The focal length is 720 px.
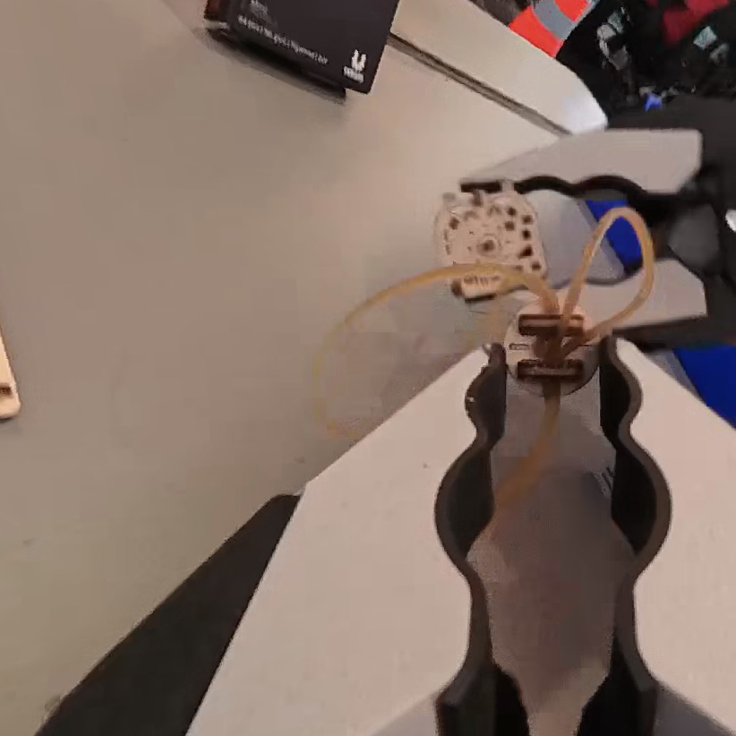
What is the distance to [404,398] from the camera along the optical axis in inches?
13.23

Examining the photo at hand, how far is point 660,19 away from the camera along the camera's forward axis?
275.9 cm

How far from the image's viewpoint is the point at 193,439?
10.32 inches

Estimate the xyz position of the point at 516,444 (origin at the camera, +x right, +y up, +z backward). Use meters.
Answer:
(0.079, -0.040, -0.361)

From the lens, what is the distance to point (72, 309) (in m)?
0.269

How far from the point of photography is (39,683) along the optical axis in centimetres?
19.5

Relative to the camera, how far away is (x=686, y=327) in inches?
10.86

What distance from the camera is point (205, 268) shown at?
0.316 m

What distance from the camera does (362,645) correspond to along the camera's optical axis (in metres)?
0.076

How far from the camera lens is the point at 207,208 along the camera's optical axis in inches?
13.34
